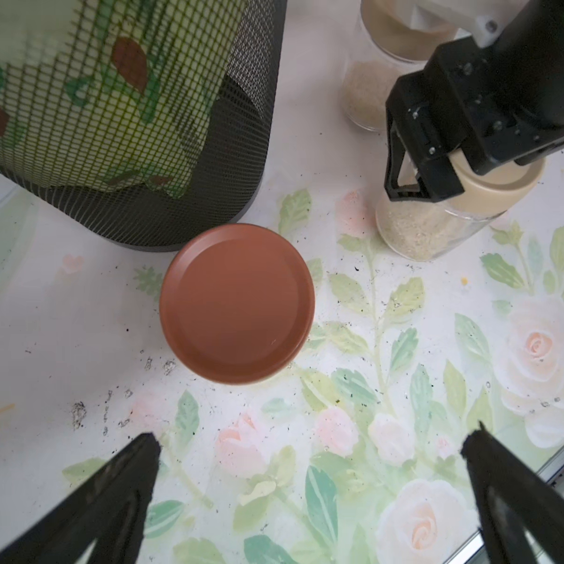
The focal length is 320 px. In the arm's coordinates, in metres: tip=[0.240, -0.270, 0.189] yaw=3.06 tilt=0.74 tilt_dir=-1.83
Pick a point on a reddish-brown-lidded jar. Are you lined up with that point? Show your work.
Reddish-brown-lidded jar: at (237, 302)
Spot straight below the gripper: (284, 395)
Gap right in the picture ≈ -0.031 m
Gap up in the picture ≈ 0.054 m
Picture right, in the arm's axes = (cos(yaw), sin(yaw)) = (cos(3.06), sin(3.06)) = (-0.997, 0.082)
Picture up, in the arm's axes = (-sin(yaw), cos(yaw)) = (-0.082, -0.997)
Move = gap right × picture right + gap up × picture up = -0.031 × (-0.997, 0.082) + 0.054 × (-0.082, -0.997) = (0.026, -0.056) m
Goal = tip + move = (0.240, -0.270) + (0.026, -0.056) = (0.266, -0.326) m
Distance to move = √(0.026² + (-0.056)²) = 0.062 m
Lined up (within 0.02 m)? 0.062 ≥ 0.02, so no
